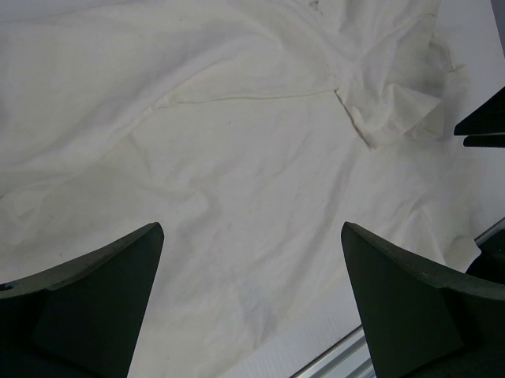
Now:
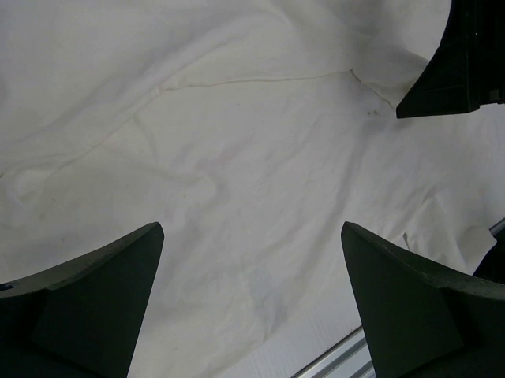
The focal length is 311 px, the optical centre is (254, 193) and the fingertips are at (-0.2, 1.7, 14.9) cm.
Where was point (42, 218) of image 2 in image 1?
[41, 234]
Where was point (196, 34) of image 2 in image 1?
[187, 56]
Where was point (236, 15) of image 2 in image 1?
[226, 37]
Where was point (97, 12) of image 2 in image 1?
[94, 38]
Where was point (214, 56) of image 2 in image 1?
[205, 75]
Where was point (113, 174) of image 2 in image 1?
[108, 191]
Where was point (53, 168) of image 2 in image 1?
[50, 188]
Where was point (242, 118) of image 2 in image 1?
[233, 135]
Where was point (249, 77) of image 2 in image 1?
[239, 95]
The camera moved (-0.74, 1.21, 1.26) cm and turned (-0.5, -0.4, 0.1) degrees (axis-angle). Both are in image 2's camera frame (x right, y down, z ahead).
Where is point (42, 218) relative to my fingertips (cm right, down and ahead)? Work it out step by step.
In image 1: (41, 234)
Lens distortion: small, but the parallax is too slight for a reliable depth
Depth ≈ 22.5 cm
Right of the camera ≈ -15.5 cm
Down from the camera ≈ 1.8 cm
Offset = (right, down, depth) - fingertips = (-15.5, 1.8, 22.5) - (-0.2, 1.7, 14.9) = (-15.3, 0.1, 7.6) cm
Between the fingers? no
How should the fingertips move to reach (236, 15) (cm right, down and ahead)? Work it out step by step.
In image 1: (226, 37)
Lens distortion: small
With the camera's turn undone = (226, 37) rotated by (0.5, 0.4, -0.1) degrees = (228, 34)
Parallax in y = 34 - 15 = 19 px
Pixels from centre = 34 - 193 = -159 px
Depth = (focal length × move down - pixels from centre × move ahead) / parallax = (311 × 1.21 - (-159) × 1.26) / 19 = (376.31 - (-200.34)) / 19 = 576.65 / 19 = 30.3 cm
Right of the camera ≈ -1.8 cm
Down from the camera ≈ -17.6 cm
Offset = (right, down, depth) - fingertips = (-1.8, -17.6, 30.3) - (-0.2, 1.7, 14.9) = (-1.6, -19.3, 15.4) cm
Between the fingers? no
